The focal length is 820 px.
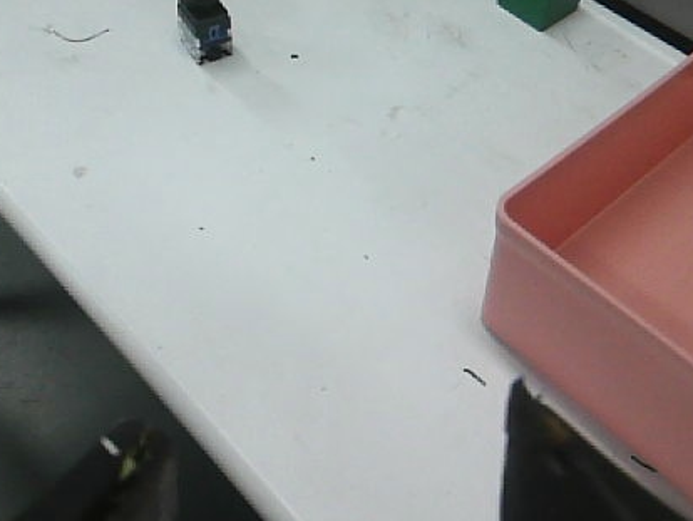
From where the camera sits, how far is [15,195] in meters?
0.53

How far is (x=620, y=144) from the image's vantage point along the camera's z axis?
49.3 centimetres

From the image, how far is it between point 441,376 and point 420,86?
244 millimetres

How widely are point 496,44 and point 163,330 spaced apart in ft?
1.16

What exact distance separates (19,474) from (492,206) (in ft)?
2.98

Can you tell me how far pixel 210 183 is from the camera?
54.8 cm

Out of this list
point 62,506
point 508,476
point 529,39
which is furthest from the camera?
point 529,39

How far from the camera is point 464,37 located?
2.151ft

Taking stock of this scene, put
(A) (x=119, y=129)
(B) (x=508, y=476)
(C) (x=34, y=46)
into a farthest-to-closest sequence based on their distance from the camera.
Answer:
(C) (x=34, y=46), (A) (x=119, y=129), (B) (x=508, y=476)

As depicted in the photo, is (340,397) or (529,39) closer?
(340,397)

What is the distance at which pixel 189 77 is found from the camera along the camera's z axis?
1.991ft

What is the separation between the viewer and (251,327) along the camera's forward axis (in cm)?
48.5

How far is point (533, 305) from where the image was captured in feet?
1.44

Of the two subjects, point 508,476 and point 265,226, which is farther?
point 265,226

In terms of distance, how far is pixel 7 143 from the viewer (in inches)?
21.78

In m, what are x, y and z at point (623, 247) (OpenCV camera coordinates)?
(0.176, -0.009, 0.533)

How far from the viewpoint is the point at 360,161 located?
1.873 feet

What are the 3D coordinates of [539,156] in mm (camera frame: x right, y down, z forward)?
(136, -73, 584)

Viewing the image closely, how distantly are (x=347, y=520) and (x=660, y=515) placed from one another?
0.36 metres

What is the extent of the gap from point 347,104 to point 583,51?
0.20 metres

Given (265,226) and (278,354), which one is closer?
(278,354)

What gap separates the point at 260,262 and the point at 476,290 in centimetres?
13.5

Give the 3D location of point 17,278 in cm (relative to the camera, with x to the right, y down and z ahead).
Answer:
(-54.9, 3.1, 136.4)
